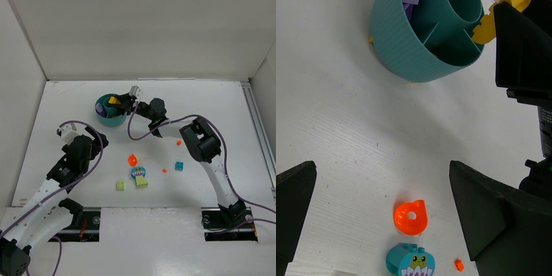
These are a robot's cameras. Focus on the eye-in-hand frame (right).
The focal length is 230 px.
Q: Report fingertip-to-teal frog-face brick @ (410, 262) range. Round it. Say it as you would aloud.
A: twenty centimetres
